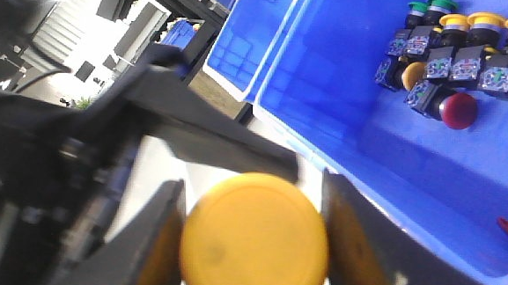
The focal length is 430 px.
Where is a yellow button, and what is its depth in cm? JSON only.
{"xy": [254, 246], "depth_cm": 10.4}
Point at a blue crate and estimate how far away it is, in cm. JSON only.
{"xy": [251, 37], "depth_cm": 100.8}
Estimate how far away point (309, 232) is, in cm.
10.5
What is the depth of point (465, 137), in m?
0.448
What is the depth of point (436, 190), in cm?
45.5
